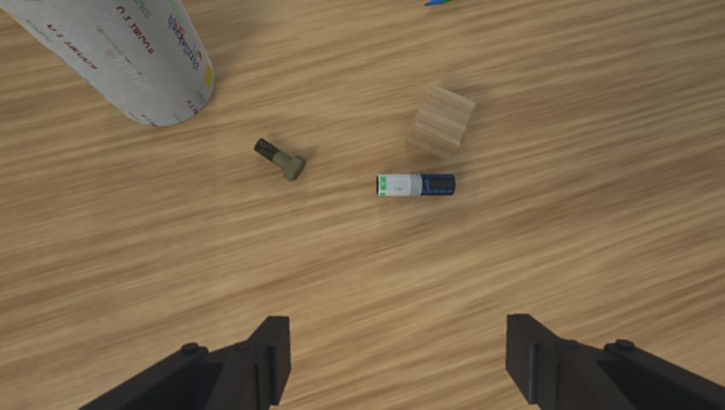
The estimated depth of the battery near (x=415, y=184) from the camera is 248 millimetres.
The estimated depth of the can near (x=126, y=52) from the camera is 177 millimetres.
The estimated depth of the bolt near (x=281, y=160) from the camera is 244 millimetres.
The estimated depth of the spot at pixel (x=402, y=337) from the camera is 241 millimetres.
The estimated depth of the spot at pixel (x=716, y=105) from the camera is 299 millimetres.
